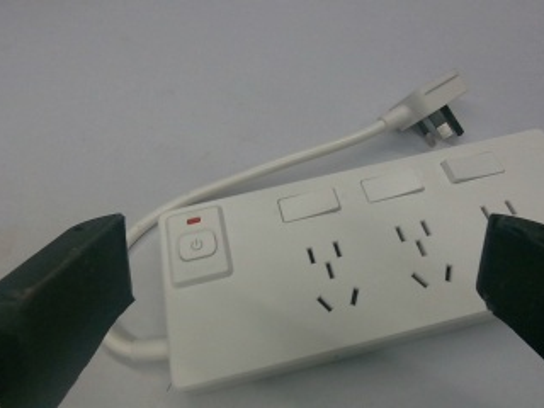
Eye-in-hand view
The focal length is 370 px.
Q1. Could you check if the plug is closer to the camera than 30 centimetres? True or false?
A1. True

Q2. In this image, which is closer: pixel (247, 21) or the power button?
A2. The power button

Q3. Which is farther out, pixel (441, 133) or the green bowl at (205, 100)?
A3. Not in this picture

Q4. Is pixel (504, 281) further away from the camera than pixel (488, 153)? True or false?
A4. False

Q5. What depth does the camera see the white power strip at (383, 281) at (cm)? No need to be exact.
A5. 17 centimetres

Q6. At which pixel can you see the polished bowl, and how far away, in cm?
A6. Not in frame

